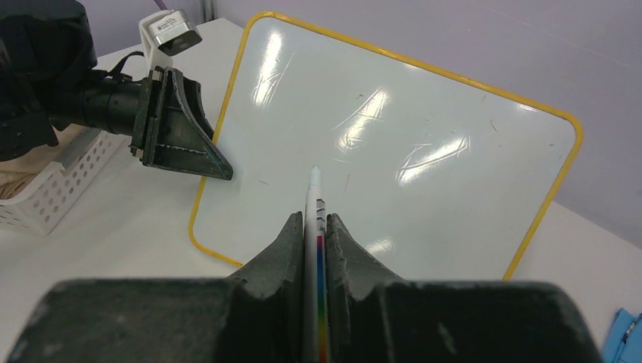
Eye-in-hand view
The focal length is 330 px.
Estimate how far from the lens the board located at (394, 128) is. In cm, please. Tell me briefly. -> Looks like 32.5 cm.
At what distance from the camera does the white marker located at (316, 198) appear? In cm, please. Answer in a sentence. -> The white marker located at (316, 198) sits about 16.5 cm away.
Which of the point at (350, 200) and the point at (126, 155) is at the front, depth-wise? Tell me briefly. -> The point at (350, 200), I think.
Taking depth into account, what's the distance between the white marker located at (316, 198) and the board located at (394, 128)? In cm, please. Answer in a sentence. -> I get 18.7 cm.
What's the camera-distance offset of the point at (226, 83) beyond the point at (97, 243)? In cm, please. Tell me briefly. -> Around 25.5 cm, I think.
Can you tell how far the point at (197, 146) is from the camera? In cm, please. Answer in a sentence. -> It's roughly 33.7 cm from the lens.
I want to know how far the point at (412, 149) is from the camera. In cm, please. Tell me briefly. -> Around 32.1 cm.
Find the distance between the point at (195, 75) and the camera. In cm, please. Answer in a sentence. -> It's about 65.6 cm away.
